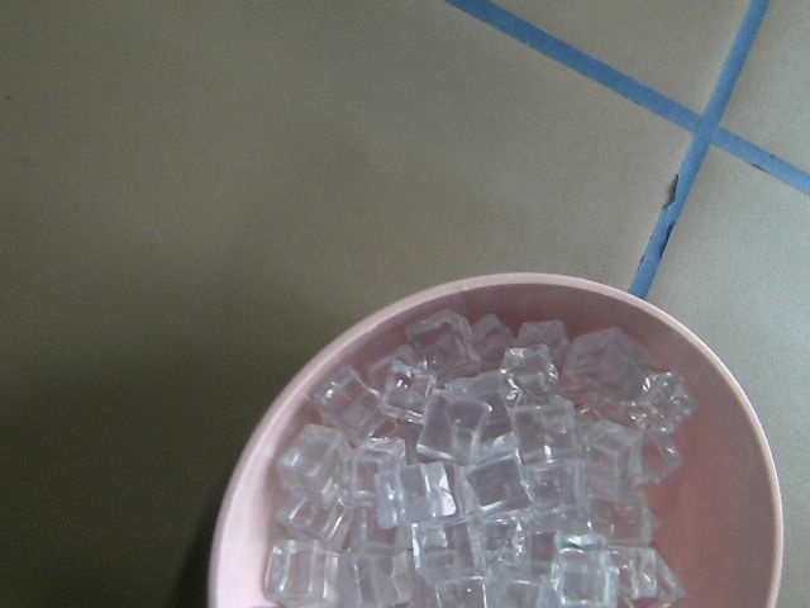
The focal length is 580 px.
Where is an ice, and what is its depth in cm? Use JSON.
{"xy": [308, 465], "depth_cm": 23.2}
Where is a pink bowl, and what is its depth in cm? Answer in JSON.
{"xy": [718, 509], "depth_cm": 23.7}
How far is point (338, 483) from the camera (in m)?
0.24
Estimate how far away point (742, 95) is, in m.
0.31
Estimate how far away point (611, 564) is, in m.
0.22
